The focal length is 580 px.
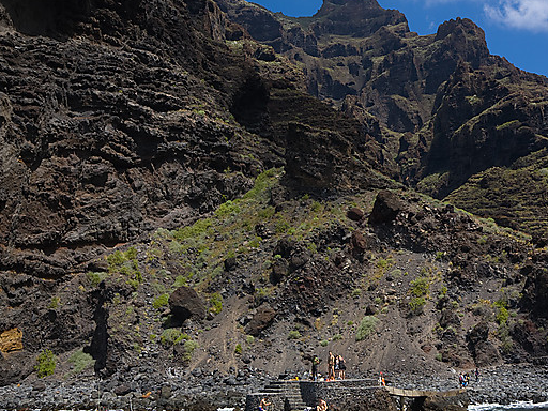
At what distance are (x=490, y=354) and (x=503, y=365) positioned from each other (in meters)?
1.39

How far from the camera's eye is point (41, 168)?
66415mm

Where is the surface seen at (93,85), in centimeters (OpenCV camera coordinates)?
(-2178, -1462, 7359)

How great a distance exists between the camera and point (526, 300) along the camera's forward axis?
173 ft

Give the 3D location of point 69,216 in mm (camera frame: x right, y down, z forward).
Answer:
(-22527, 1307, 66792)

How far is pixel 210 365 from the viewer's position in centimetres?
5262

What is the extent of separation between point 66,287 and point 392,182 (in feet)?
134

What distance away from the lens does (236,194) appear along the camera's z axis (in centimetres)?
7787

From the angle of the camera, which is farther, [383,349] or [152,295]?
[152,295]

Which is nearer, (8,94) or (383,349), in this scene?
(383,349)

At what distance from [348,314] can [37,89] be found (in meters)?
43.9

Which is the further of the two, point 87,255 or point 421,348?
point 87,255

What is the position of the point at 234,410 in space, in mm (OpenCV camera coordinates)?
(-2863, 15344, 43434)

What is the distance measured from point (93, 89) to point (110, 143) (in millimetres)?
7407

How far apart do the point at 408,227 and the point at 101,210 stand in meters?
34.8

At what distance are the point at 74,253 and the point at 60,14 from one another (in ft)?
106

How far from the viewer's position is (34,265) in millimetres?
61553

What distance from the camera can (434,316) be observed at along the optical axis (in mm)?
53330

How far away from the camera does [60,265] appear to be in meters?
63.2

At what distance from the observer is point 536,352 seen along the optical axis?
4927 cm

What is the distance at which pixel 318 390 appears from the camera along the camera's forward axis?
1191 inches
